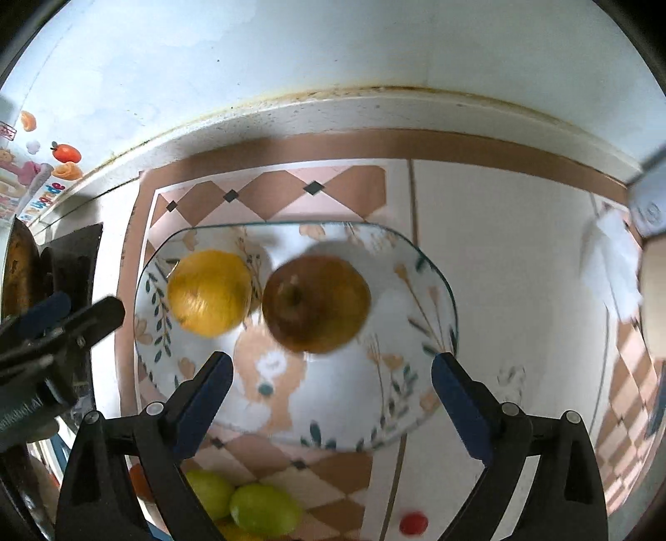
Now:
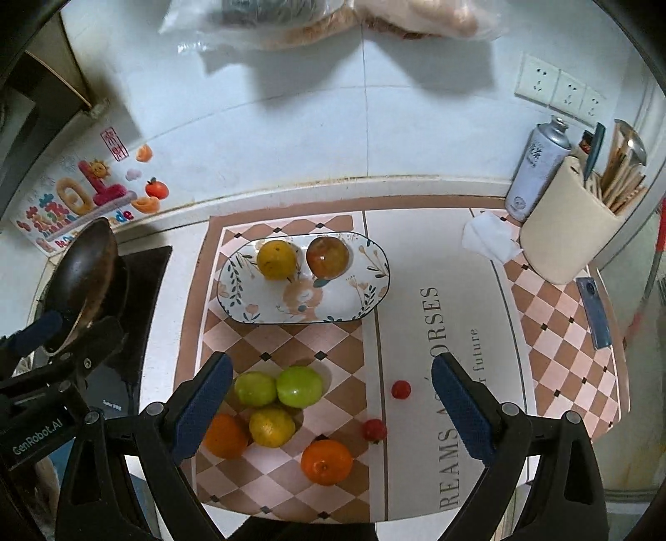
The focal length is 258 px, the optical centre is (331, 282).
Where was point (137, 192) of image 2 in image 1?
[48, 162]
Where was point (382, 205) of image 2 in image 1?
[453, 154]
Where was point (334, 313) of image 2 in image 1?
[324, 418]
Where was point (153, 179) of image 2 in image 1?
[54, 144]
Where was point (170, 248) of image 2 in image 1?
[100, 226]
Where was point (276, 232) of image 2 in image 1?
[229, 201]
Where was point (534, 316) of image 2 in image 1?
[618, 406]
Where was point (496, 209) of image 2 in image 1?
[620, 205]
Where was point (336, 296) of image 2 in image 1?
[333, 378]
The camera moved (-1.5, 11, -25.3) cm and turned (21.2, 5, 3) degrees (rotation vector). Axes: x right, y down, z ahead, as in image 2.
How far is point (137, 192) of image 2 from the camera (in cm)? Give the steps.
In image 1: (48, 162)
Lens distortion: too large to triangulate
Depth: about 43.5 cm
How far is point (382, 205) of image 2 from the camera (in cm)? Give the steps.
In image 1: (453, 154)
Lens distortion: too large to triangulate
Depth: about 48.9 cm
